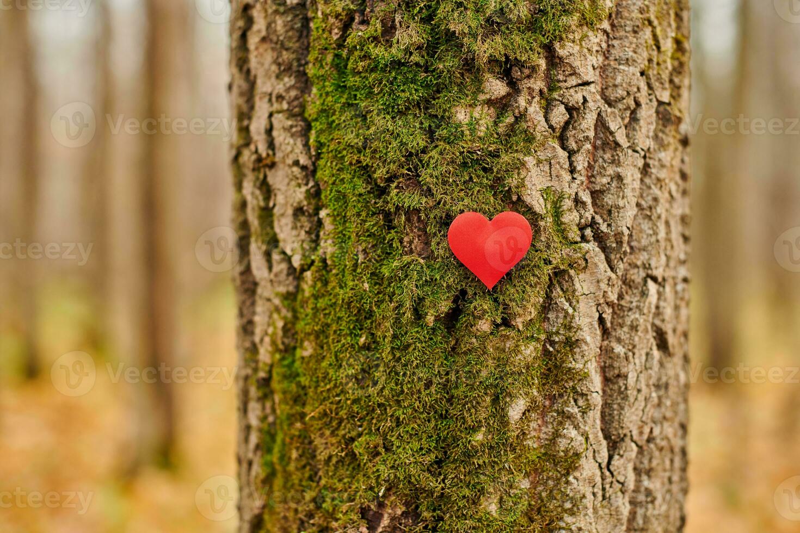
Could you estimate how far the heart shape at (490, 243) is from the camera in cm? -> 37.6 cm.
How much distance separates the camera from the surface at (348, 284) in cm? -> 42.0 cm.
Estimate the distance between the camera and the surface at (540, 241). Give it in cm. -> 40.2 cm.
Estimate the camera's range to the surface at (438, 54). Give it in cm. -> 40.0 cm.
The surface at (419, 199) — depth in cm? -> 39.9 cm.
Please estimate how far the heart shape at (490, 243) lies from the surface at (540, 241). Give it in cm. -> 4.6 cm.
